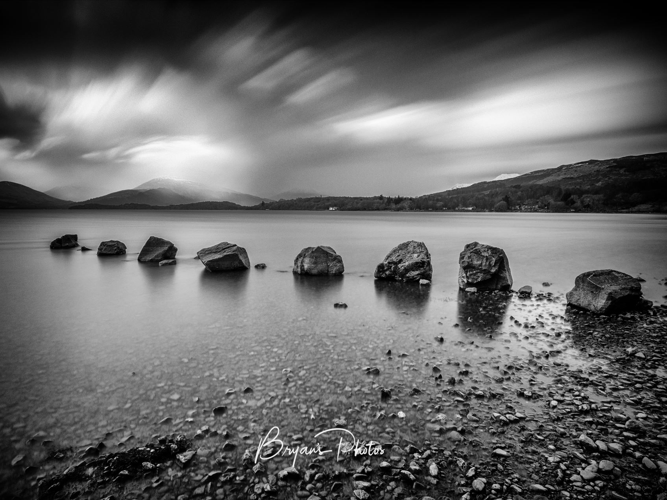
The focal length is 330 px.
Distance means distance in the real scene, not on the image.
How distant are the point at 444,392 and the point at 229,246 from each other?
17.3 metres

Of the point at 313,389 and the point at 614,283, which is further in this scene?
the point at 614,283

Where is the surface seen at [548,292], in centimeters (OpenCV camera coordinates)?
(1006, 203, 1583)

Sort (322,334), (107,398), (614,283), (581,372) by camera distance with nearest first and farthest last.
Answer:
(107,398)
(581,372)
(322,334)
(614,283)

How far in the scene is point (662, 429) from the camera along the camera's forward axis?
18.2ft

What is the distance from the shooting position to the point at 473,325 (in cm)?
1085

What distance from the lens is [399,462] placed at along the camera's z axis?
475 centimetres

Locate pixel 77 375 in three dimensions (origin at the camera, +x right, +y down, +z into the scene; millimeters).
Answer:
(-5748, 2839, 7007)

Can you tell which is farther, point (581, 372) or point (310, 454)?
point (581, 372)

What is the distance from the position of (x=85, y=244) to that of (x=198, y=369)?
42160mm

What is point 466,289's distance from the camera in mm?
15855

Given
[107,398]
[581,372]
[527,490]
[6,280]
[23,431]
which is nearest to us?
[527,490]

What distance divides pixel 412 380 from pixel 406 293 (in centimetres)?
839

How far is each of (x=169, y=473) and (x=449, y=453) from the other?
4.03 m

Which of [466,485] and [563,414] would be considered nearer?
[466,485]

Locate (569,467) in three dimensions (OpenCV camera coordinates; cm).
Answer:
(329, 305, 470)

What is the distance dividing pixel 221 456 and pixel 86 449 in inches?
82.9

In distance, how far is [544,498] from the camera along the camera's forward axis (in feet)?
13.7

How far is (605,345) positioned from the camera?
30.4 ft

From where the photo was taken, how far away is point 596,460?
4848 millimetres

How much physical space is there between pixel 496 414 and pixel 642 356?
5.50m

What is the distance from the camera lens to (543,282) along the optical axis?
722 inches

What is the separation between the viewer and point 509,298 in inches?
567
